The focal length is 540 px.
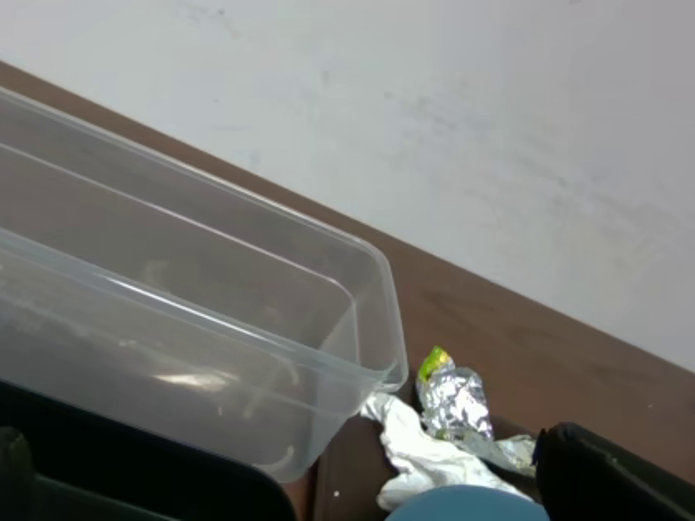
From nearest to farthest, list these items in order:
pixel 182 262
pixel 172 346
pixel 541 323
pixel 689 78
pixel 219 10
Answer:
pixel 172 346, pixel 182 262, pixel 219 10, pixel 689 78, pixel 541 323

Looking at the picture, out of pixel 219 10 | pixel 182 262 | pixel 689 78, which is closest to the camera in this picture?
pixel 182 262

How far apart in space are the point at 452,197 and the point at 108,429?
1.564 feet

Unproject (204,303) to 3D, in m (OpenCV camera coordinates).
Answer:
(-0.103, 0.031, 0.377)

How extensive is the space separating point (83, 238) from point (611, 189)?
21.07 inches

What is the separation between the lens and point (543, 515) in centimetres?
29.3

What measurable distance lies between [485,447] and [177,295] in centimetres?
22.9

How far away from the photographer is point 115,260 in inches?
14.31

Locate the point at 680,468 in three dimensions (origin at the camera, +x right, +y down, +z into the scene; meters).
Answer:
(0.294, 0.186, 0.513)

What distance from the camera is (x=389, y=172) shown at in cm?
60.5

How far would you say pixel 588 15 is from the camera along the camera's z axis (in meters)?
0.531

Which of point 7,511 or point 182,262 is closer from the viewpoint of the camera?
point 7,511

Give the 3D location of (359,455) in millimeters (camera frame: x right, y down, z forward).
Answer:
(7, 120, 332)

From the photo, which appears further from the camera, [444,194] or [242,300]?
[444,194]

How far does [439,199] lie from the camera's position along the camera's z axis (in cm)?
62.0

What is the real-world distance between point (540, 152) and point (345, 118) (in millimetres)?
209

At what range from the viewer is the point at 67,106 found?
533 mm

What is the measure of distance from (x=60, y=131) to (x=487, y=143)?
1.393ft

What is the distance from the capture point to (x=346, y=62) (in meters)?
0.549

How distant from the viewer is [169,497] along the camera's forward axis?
23.5cm

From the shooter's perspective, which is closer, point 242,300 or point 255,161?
point 242,300

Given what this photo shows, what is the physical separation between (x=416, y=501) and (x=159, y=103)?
48.2 cm

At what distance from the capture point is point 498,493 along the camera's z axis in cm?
28.7
